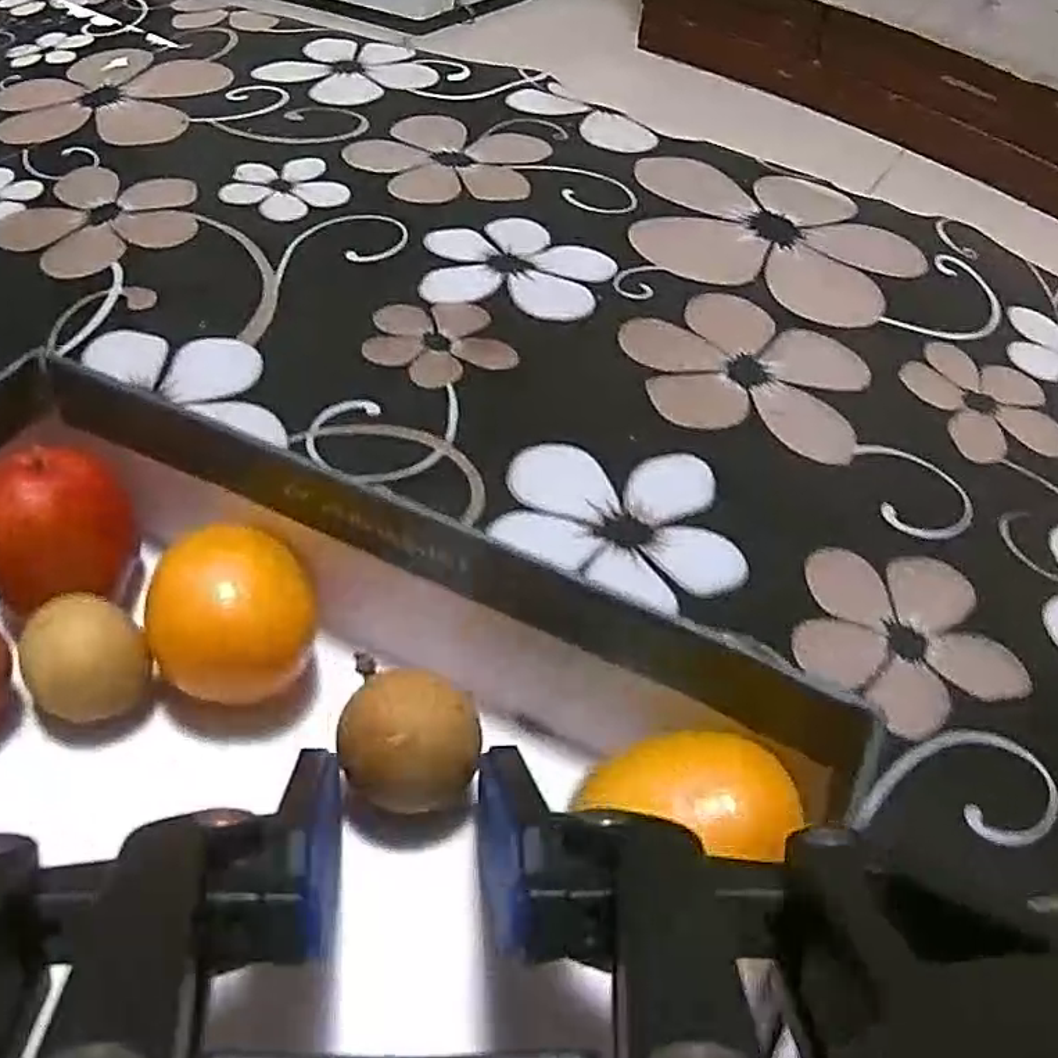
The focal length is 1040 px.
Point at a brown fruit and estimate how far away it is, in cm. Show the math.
Pixel: (406, 742)
Edge pixels: (409, 669), (409, 814)
Size in pixels = 814 - 669 = 145 px
Real size ≈ 2.2 cm
Depth = focal length * real size / size in pixels = 1040 * 2.2 / 145 = 15.8 cm
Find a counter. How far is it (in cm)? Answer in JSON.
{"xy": [663, 296], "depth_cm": 29.2}
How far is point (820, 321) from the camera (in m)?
0.286
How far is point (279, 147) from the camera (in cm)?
35.6
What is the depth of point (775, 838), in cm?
14.0
